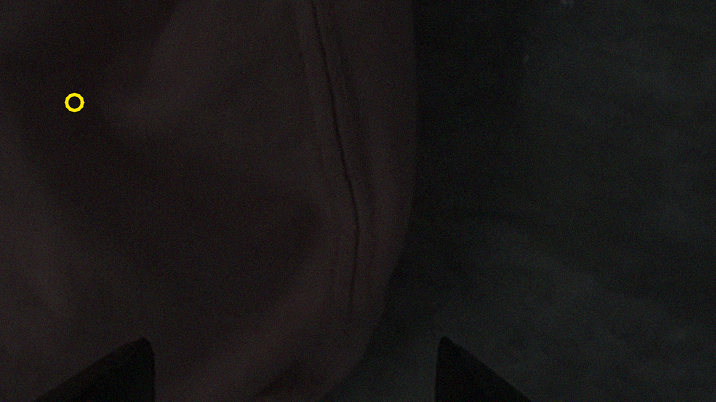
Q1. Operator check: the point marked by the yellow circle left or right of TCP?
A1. left

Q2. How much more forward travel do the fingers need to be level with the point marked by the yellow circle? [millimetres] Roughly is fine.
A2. 44 mm

